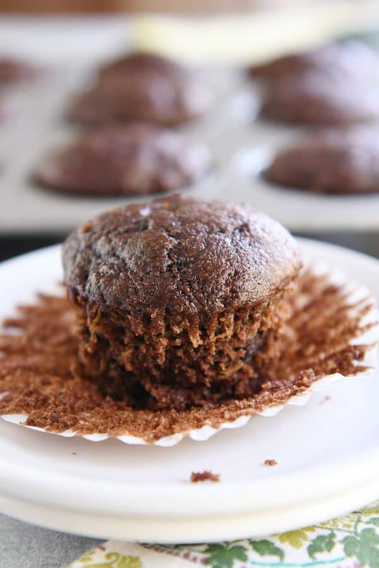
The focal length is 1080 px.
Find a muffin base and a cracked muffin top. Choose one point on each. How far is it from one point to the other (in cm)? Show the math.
Muffin base: at (180, 353), depth ≈ 32.1 cm
Cracked muffin top: at (179, 257), depth ≈ 31.7 cm
Difference in the image plane ≈ 2.8 cm
Depth difference = 32.1 - 31.7 = 0.4 cm
Distance = √(difference in the image plane² + depth difference²) = √(2.8² + 0.4²) = 2.8 cm
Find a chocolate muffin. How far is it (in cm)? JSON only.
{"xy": [179, 298], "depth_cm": 31.0}
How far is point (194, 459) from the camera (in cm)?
29.3
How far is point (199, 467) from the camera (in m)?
0.290
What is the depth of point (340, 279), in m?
0.379
